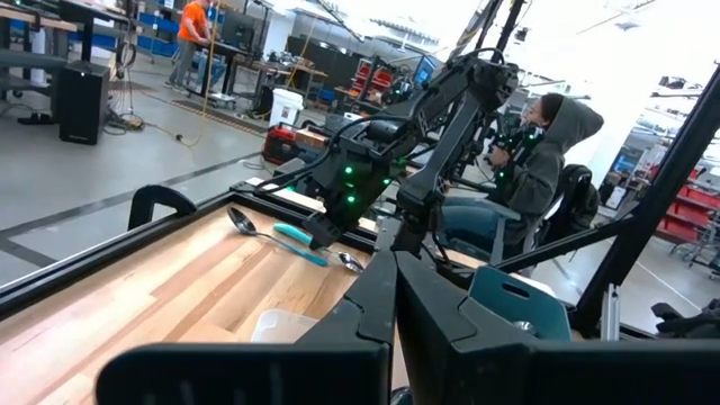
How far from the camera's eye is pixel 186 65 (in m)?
5.03

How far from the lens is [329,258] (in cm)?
65.1

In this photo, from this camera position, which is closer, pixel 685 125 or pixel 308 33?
pixel 685 125

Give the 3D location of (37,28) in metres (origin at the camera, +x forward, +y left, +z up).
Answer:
(2.911, 2.617, 1.424)

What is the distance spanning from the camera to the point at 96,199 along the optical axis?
2.25m

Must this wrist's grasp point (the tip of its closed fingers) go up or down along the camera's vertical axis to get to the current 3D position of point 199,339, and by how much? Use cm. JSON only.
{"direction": "down", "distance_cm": 12.5}

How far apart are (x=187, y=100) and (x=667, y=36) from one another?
20.110 feet

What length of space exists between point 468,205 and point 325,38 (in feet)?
13.67

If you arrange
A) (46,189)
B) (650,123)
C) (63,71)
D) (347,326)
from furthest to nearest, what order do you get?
(650,123), (63,71), (46,189), (347,326)

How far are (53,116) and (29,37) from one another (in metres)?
0.67

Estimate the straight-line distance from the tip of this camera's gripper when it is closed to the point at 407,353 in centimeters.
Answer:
2.7

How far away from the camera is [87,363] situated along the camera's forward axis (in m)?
0.32

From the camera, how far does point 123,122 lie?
11.721 ft

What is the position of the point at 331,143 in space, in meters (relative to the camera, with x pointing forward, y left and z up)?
(0.538, 0.046, 0.091)

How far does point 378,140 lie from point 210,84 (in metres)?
5.37

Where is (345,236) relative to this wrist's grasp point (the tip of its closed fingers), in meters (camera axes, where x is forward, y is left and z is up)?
(0.615, 0.043, -0.043)

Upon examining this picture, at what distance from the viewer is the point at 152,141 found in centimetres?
350.4

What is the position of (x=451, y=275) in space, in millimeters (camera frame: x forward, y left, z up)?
(707, -173, -135)

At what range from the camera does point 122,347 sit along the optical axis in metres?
0.35

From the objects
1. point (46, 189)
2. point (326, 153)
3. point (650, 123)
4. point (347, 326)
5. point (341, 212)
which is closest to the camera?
point (347, 326)

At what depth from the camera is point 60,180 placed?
232.4cm

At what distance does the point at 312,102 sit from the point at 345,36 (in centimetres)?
101.1

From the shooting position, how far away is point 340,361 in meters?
0.04

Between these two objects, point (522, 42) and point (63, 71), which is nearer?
point (63, 71)

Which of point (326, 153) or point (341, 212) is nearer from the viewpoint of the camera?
point (326, 153)

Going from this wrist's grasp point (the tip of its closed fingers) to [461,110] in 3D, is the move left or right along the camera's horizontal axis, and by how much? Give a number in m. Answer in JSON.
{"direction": "right", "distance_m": 0.161}

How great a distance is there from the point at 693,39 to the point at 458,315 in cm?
566.6
